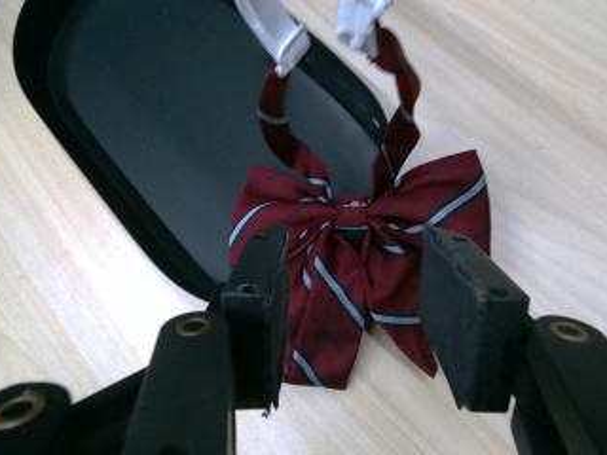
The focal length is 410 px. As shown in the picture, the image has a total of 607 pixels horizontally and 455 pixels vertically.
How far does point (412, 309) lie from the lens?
20.3 cm

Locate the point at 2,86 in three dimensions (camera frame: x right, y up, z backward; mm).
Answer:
(-226, 106, -314)

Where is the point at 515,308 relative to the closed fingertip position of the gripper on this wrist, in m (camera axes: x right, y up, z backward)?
(0.024, -0.007, 0.044)

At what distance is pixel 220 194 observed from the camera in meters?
0.260

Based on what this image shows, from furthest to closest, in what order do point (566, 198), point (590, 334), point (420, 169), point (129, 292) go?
point (129, 292), point (566, 198), point (420, 169), point (590, 334)

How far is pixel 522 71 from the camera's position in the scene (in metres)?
0.245

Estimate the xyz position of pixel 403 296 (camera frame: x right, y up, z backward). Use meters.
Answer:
(0.049, -0.034, -0.200)

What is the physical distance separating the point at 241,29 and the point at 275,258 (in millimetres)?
246

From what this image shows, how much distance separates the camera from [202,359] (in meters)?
0.062

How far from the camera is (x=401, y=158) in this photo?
18.3 cm

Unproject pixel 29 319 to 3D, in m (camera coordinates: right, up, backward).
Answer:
(-0.175, -0.059, -0.266)

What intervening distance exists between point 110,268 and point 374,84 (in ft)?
0.669

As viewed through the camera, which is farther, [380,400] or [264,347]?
[380,400]

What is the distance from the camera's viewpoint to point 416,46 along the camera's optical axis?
0.261 meters

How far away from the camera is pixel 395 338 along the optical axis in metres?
0.207

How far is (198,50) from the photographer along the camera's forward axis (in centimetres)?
28.6

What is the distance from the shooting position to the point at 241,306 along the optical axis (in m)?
0.072

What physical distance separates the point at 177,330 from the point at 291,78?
23.0 centimetres

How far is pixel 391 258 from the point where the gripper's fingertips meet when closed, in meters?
0.089

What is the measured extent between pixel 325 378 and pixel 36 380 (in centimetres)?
18.7

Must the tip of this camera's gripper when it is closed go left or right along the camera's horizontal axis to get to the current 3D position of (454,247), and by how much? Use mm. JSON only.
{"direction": "right", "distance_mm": 20}

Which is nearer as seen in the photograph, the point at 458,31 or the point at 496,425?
the point at 496,425

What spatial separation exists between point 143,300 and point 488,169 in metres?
0.221

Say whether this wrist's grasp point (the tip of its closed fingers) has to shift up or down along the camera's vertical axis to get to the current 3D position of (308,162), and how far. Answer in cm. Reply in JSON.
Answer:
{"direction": "up", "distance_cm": 4.0}

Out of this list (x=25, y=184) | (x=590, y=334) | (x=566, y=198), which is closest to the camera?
(x=590, y=334)

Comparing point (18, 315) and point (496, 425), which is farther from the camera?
point (18, 315)

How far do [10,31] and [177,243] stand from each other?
0.761 ft
